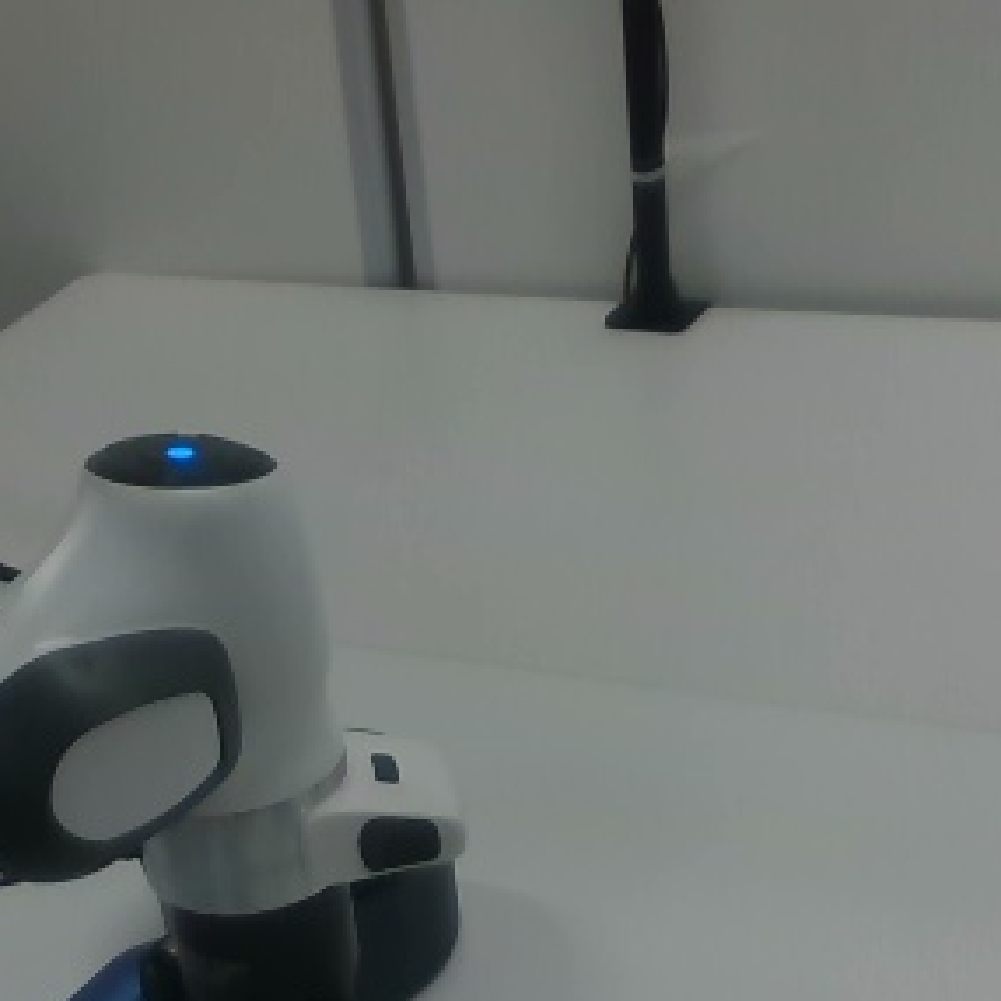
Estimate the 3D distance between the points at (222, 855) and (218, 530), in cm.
13.2
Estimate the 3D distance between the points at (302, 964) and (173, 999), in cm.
10.9
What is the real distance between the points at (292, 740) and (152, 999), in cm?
18.9
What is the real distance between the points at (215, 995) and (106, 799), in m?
0.153
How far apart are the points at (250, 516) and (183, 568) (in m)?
0.031
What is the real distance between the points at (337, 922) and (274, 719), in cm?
10.7
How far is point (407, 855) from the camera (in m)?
0.828
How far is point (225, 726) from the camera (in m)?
0.762
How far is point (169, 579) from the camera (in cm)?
74.2
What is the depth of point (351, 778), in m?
0.826
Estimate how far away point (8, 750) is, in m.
0.708
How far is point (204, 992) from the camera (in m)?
0.857
